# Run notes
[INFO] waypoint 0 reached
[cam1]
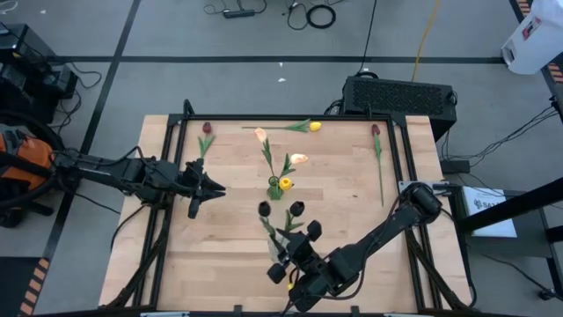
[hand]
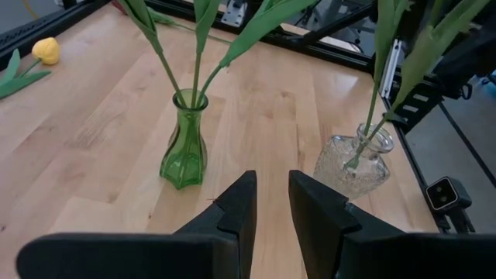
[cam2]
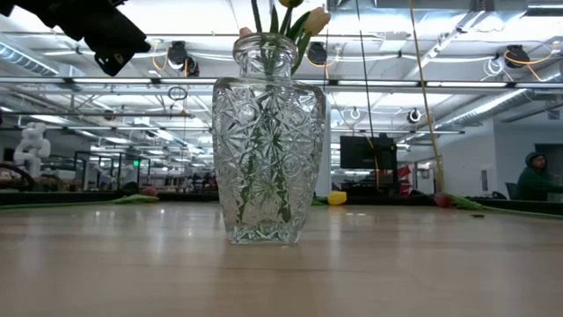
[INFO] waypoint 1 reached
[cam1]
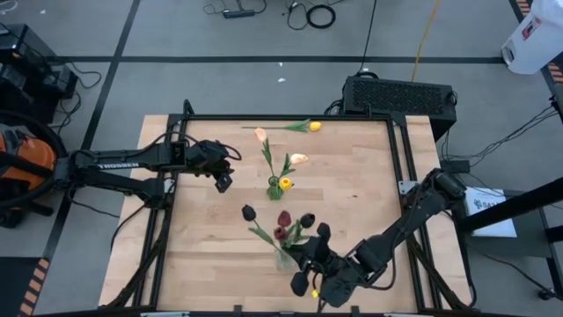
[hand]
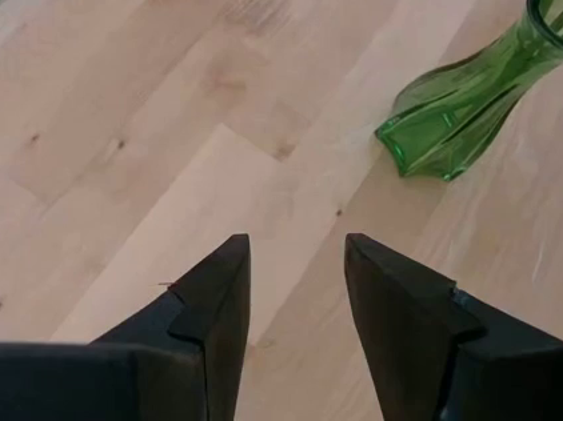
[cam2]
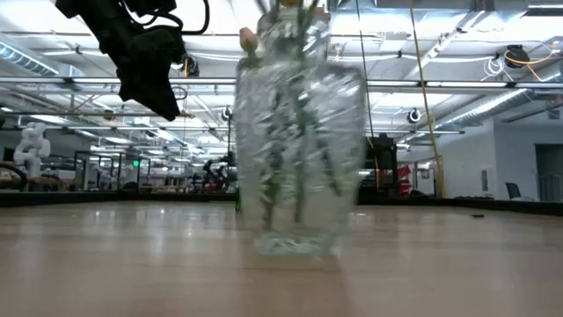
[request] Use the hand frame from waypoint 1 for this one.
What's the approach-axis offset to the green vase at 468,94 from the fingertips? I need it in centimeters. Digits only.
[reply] 12.5
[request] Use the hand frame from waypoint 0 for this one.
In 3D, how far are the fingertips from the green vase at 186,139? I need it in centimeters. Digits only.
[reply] 20.4
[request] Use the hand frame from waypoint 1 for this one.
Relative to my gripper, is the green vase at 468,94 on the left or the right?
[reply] right
